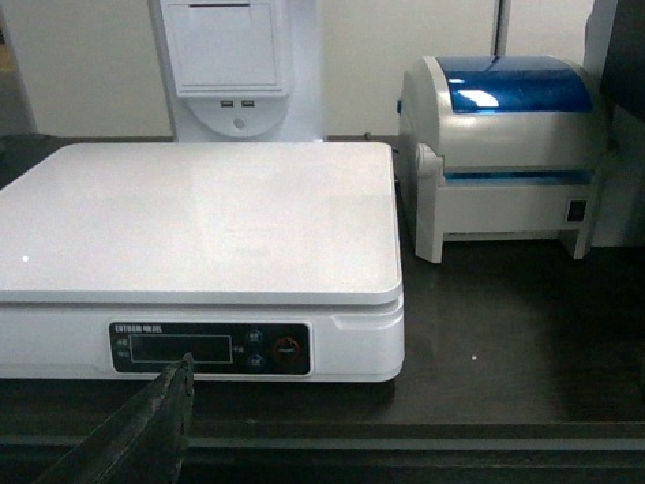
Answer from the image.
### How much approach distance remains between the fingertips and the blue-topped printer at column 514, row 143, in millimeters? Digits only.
386

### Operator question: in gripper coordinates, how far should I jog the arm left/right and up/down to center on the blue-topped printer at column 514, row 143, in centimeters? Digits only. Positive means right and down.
[11.8, 8.8]

